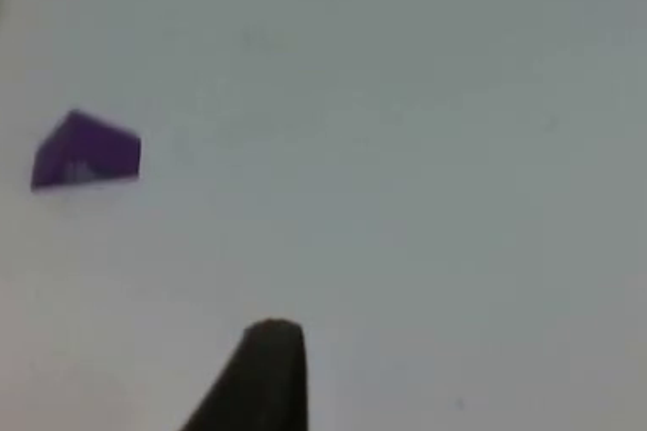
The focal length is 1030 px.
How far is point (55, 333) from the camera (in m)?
0.498
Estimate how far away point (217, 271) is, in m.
0.513
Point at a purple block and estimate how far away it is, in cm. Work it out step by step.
Position in the image: (85, 154)
Opposite edges: (36, 152), (140, 140)
Size in pixels = sqrt((140 - 36)**2 + (152 - 140)**2) = 105 px
Real size ~ 5.7 cm
Depth = focal length * real size / size in pixels = 1030 * 5.7 / 105 = 55.9 cm
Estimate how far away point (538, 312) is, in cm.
48.2
